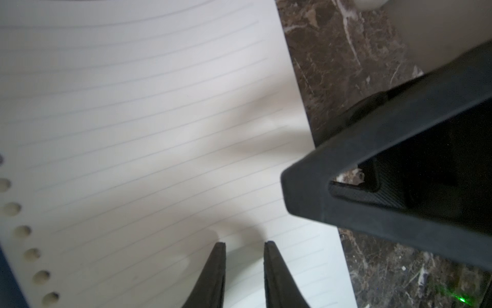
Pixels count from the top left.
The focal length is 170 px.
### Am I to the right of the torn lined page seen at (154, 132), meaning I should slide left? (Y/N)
Y.

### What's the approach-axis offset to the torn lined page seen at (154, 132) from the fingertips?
2.4 cm.

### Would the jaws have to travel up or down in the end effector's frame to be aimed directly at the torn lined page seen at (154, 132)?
Up.

